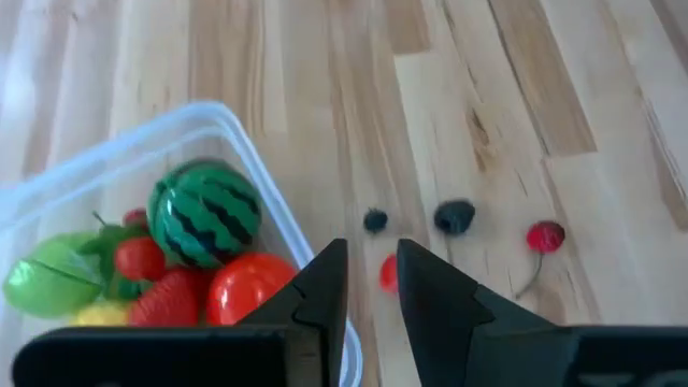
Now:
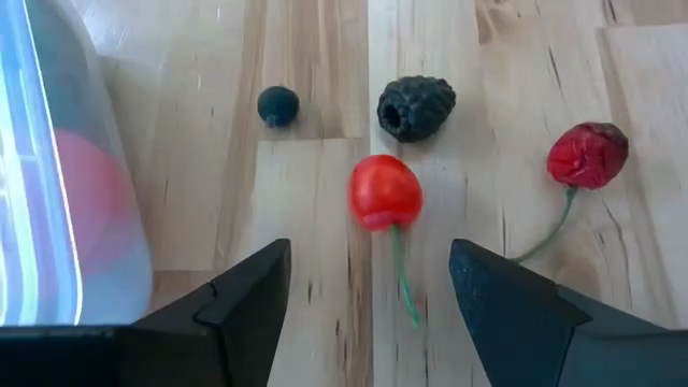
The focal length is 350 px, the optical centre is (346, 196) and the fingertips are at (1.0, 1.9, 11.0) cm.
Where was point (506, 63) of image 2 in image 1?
[495, 183]
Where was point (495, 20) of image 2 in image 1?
[485, 155]
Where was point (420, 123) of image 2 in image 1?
[461, 227]
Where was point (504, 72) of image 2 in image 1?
[495, 188]
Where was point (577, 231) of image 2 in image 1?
[547, 275]
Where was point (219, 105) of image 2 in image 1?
[335, 221]
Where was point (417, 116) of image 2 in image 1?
[460, 224]
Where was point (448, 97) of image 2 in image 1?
[472, 211]
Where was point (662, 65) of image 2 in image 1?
[576, 179]
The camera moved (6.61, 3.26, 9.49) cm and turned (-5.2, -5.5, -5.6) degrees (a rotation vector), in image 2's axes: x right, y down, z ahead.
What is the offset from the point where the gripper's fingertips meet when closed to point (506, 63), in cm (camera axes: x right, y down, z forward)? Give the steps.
Same point in image 1: (495, 183)
Lens distortion: small
With the camera's turn undone = (495, 183) rotated by (5.2, 5.5, 5.6) degrees = (540, 167)
Shift in y = 167 - 63 = 104 px
Pixels from centre = 167 - 196 = -29 px
Depth = (focal length · move down - pixels from centre · move ahead) / shift = (350 · 3.26 - (-29) · 9.49) / 104 = (1141 - (-275.21)) / 104 = 1416.21 / 104 = 13.6 cm
Right of the camera = (x - centre x) · depth / focal length = (506 - 346) · 13.6 / 350 = 6.2 cm
Down from the camera = (y - centre y) · depth / focal length = (63 - 196) · 13.6 / 350 = -5.2 cm
Offset = (right, down, depth) - fingertips = (6.2, -5.2, 13.6) - (1.0, 1.9, 11.0) = (5.2, -7.1, 2.6) cm
Between the fingers? no
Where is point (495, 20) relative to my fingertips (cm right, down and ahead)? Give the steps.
Same point in image 1: (485, 155)
Lens distortion: small
With the camera's turn undone = (485, 155) rotated by (5.2, 5.5, 5.6) degrees = (533, 136)
Shift in y = 136 - 20 = 116 px
Pixels from centre = 136 - 196 = -60 px
Depth = (focal length · move down - pixels from centre · move ahead) / shift = (350 · 3.26 - (-60) · 9.49) / 116 = (1141 - (-569.4)) / 116 = 1710.4 / 116 = 14.7 cm
Right of the camera = (x - centre x) · depth / focal length = (495 - 346) · 14.7 / 350 = 6.3 cm
Down from the camera = (y - centre y) · depth / focal length = (20 - 196) · 14.7 / 350 = -7.4 cm
Offset = (right, down, depth) - fingertips = (6.3, -7.4, 14.7) - (1.0, 1.9, 11.0) = (5.3, -9.3, 3.7) cm
Between the fingers? no
